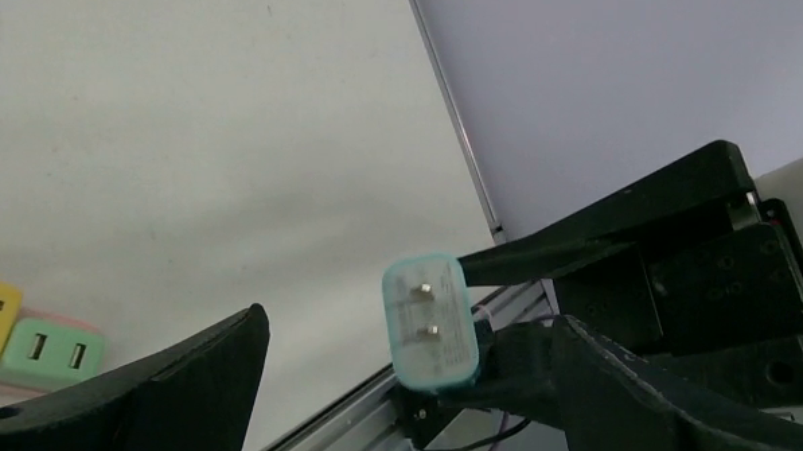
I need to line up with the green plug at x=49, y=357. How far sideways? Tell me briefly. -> For the green plug at x=49, y=357: 17.6 centimetres left.
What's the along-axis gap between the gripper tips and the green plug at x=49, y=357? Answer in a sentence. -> I'd say 3.9 centimetres.
